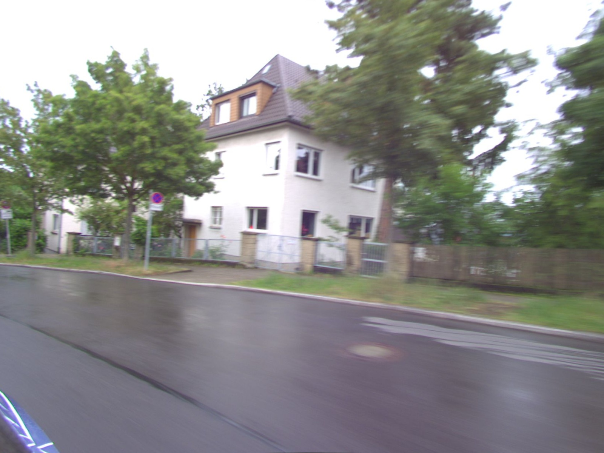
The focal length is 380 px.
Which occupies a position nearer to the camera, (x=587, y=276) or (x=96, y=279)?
(x=587, y=276)

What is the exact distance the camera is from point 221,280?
12.6 metres

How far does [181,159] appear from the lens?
556 inches

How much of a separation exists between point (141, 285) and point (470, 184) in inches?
416

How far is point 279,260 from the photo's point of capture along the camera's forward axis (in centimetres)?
1565

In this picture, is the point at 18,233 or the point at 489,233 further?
the point at 18,233

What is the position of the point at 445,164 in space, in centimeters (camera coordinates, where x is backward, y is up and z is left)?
(-946, 153, -365)

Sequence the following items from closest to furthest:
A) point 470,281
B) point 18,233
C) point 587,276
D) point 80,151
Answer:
1. point 587,276
2. point 470,281
3. point 80,151
4. point 18,233

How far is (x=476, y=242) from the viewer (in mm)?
11898

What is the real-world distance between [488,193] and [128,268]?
43.0 feet

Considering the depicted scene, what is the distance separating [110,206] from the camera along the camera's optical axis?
23185mm

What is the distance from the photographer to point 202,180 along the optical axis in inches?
638

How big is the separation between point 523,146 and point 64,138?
14857mm

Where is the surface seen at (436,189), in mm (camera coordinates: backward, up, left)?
(-11922, 1141, -4316)

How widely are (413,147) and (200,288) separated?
7004mm

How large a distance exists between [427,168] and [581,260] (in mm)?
6129

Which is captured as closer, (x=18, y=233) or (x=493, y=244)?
(x=493, y=244)

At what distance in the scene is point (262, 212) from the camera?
21.7 metres

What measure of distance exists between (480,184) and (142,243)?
16.4m

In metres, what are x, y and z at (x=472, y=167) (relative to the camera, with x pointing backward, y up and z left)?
(-11.15, 1.71, -5.10)

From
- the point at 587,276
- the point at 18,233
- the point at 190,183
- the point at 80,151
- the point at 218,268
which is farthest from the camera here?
the point at 18,233

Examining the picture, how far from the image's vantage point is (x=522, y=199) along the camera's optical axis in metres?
18.6

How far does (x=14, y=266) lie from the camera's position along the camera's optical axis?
17301mm
